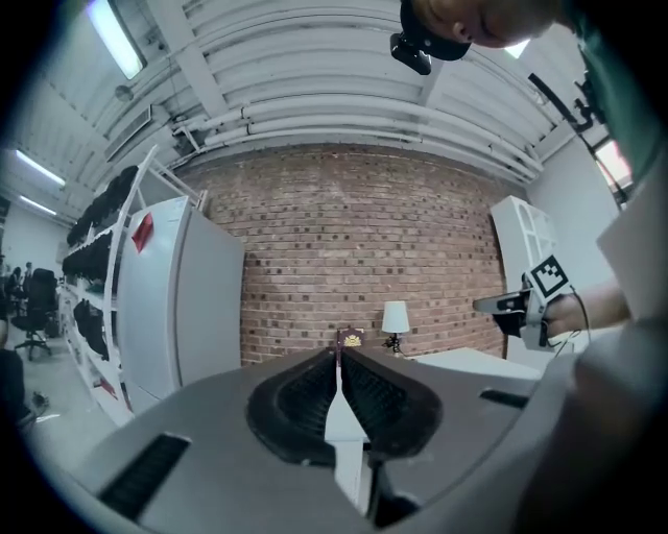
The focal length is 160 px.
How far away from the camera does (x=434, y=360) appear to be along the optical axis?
0.800 m

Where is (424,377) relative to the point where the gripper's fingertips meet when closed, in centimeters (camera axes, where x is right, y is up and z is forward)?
(3.1, 0.5, -5.4)

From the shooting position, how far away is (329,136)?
121.5 cm

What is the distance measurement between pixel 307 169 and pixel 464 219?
142.2 cm

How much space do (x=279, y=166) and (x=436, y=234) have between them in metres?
1.428

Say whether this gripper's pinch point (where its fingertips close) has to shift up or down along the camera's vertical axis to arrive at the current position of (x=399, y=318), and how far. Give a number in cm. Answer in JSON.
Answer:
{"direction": "down", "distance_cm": 23.2}

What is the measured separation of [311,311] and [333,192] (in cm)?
88.7

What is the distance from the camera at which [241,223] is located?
3.595 feet

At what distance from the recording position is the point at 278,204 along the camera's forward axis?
112.0cm

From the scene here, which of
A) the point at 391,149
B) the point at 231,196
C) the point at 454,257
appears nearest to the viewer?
the point at 454,257

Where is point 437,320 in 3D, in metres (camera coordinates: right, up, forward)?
(0.717, -0.377, 0.963)

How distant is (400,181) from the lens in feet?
3.821

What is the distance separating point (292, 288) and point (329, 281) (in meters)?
0.246

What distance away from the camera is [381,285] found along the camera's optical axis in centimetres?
101.3

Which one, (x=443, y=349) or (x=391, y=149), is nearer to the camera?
(x=443, y=349)

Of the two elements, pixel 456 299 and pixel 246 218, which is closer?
pixel 456 299

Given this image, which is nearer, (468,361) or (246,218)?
(468,361)

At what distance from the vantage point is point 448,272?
1.026 metres

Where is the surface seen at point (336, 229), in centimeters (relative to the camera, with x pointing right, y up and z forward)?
(0.5, 26.3, 108.2)

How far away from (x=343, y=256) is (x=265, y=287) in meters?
0.573

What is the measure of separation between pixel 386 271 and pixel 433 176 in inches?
40.76

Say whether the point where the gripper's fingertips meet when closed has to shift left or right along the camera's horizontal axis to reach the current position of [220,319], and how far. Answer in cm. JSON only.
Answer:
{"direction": "left", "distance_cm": 62.3}

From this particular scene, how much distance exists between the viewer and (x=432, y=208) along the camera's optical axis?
3.681 ft

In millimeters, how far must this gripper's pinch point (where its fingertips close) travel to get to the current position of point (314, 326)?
927

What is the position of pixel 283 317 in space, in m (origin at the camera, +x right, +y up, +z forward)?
(-0.344, -0.330, 0.974)

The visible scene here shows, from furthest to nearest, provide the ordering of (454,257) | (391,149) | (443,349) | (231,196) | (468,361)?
(391,149), (231,196), (454,257), (443,349), (468,361)

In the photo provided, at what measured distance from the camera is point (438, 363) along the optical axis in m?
0.749
